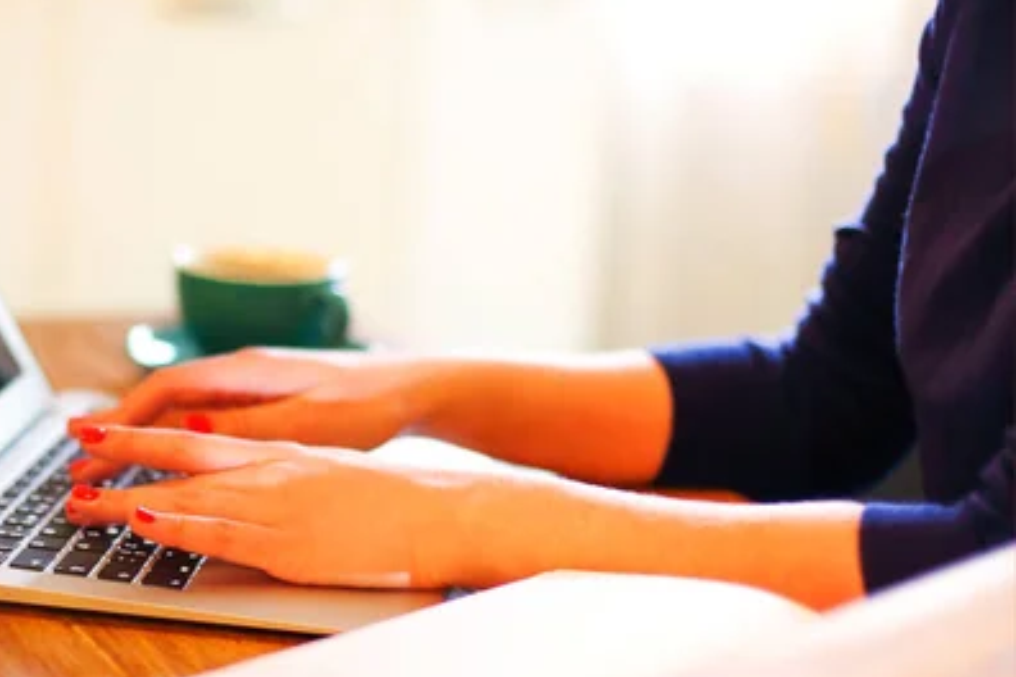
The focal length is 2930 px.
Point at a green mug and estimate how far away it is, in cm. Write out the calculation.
Position in the image: (262, 298)
Edge pixels: (178, 291), (347, 309)
Size in the image = √((347 − 178)² + (309 − 291)²) = 170 px
Real size ≈ 9.6 cm
Distance = focal length × real size / size in the image = 2930 × 9.6 / 170 = 165.5 cm
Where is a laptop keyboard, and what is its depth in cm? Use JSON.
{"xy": [62, 539], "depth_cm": 135.0}
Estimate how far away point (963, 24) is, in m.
1.47
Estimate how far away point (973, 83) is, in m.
1.46
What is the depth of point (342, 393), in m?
1.50
